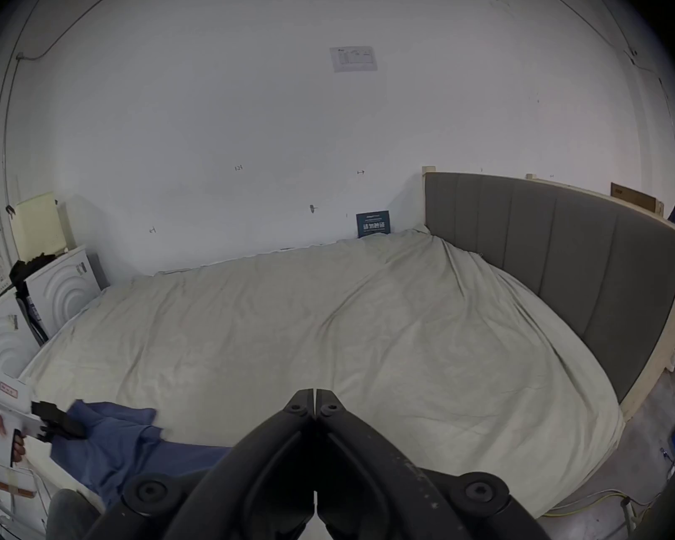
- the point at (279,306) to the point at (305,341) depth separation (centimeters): 14.7
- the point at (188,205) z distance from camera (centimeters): 110.8
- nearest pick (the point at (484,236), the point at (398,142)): point at (484,236)
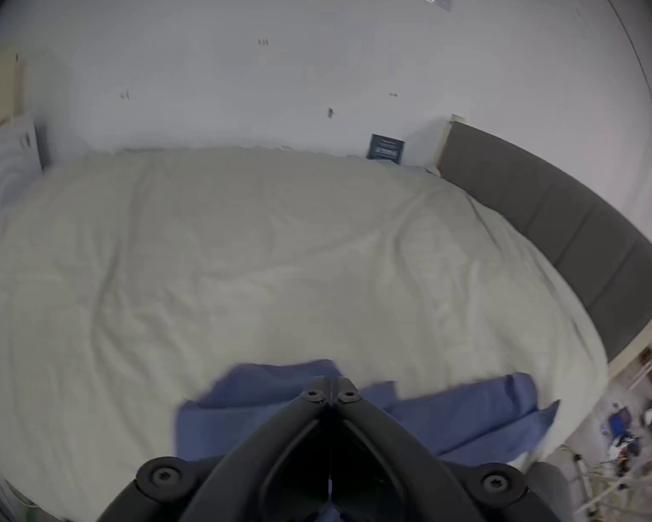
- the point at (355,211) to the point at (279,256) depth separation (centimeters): 16.7
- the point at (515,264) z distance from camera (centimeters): 50.9
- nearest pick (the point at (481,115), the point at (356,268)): point at (356,268)
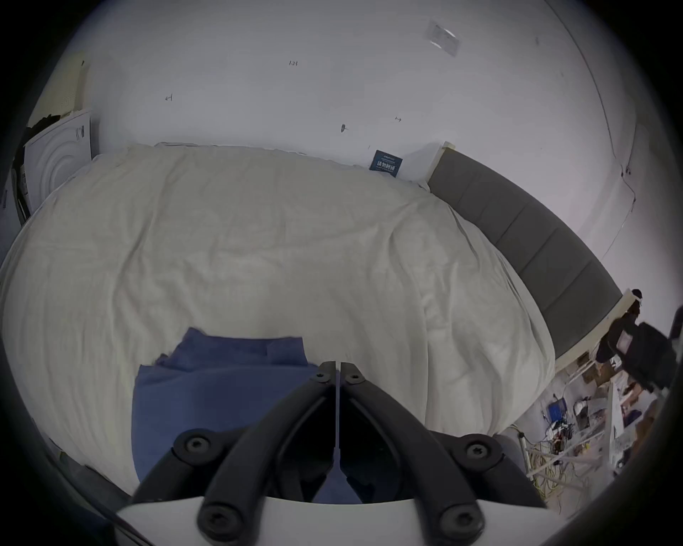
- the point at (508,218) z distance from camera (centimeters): 58.5
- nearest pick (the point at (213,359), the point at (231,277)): point at (213,359)
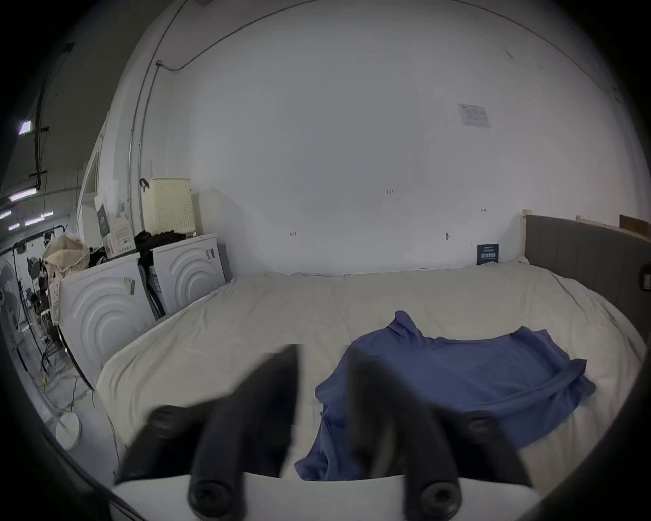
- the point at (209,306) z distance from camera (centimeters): 79.6
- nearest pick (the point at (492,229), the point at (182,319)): point at (182,319)
